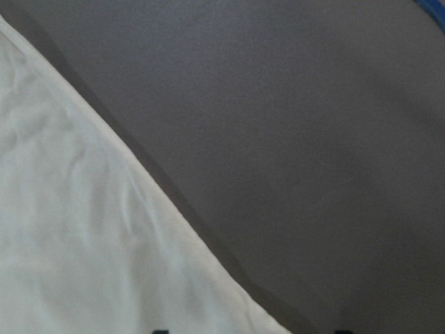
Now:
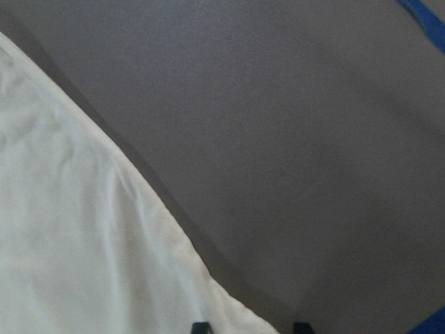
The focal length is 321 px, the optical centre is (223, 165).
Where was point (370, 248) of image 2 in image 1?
[387, 259]
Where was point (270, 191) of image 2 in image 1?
[285, 197]
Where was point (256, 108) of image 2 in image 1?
[272, 113]
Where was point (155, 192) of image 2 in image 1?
[166, 195]
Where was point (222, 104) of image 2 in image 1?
[237, 108]
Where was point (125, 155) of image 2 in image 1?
[137, 157]
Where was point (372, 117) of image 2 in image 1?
[391, 125]
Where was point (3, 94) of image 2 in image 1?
[15, 91]
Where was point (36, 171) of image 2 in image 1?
[46, 170]
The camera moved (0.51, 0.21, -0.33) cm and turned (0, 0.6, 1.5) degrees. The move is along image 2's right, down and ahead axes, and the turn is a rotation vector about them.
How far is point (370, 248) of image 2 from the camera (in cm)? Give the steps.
Match in image 1: (387, 259)
Lens distortion: small
Without the rotation = (387, 259) rotated by (0, -0.6, -1.5) degrees = (385, 254)
Disparity in x = 385 - 370 = 15 px
Pixels from centre = 385 - 223 = 162 px
Depth = (focal length * move right - pixels from centre * move ahead) / disparity = (321 * 0.51 - 162 * (-0.33)) / 15 = (163.71 - (-53.46)) / 15 = 217.17 / 15 = 14.5 cm
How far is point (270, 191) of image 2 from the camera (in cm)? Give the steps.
Match in image 1: (285, 197)
Lens distortion: small
Without the rotation = (285, 197) rotated by (0, -0.6, -1.5) degrees = (282, 195)
Disparity in x = 282 - 270 = 12 px
Pixels from centre = 282 - 223 = 59 px
Depth = (focal length * move right - pixels from centre * move ahead) / disparity = (321 * 0.51 - 59 * (-0.33)) / 12 = (163.71 - (-19.47)) / 12 = 183.18 / 12 = 15.3 cm
